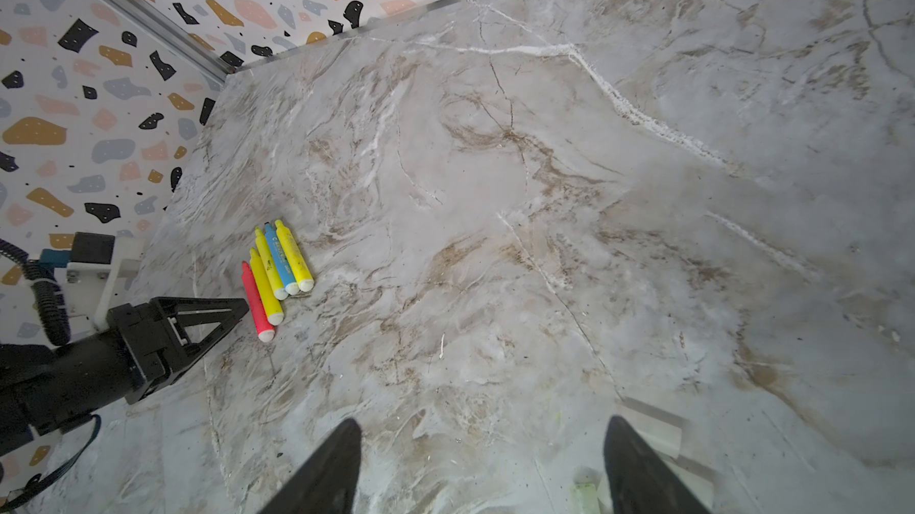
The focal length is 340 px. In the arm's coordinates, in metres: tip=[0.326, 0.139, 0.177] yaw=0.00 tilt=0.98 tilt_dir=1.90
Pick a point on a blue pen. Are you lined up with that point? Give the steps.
Blue pen: pixel (281, 262)
Going straight down, the gripper lands at: (585, 421)
Error right in the image ≈ -0.322 m
Error up in the image ≈ 0.154 m
Image right, in the arm's axes = (cos(yaw), sin(yaw)) = (cos(0.00), sin(0.00)) = (1.000, 0.000)
Image up, in the arm's axes = (-sin(yaw), cos(yaw)) = (0.000, 1.000)
Move = error right · image right + error up · image up = -0.322 · (1.000, 0.000) + 0.154 · (0.000, 1.000) = (-0.322, 0.154) m
Goal = tip + move = (0.326, 0.139) + (-0.322, 0.154) = (0.004, 0.293) m
Distance to move = √((-0.322)² + 0.154²) = 0.357 m
Lined up (within 0.02 m)? 0.357 ≥ 0.02, so no
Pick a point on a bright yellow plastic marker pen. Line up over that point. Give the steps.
Bright yellow plastic marker pen: pixel (284, 233)
Going straight down, the gripper lands at: (585, 421)
Error right in the image ≈ -0.329 m
Error up in the image ≈ 0.191 m
Image right, in the arm's axes = (cos(yaw), sin(yaw)) = (cos(0.00), sin(0.00)) = (1.000, 0.000)
Image up, in the arm's axes = (-sin(yaw), cos(yaw)) = (0.000, 1.000)
Move = error right · image right + error up · image up = -0.329 · (1.000, 0.000) + 0.191 · (0.000, 1.000) = (-0.329, 0.191) m
Goal = tip + move = (0.326, 0.139) + (-0.329, 0.191) = (-0.003, 0.330) m
Distance to move = √((-0.329)² + 0.191²) = 0.380 m
Lined up already (within 0.02 m)? 0.380 ≥ 0.02, so no
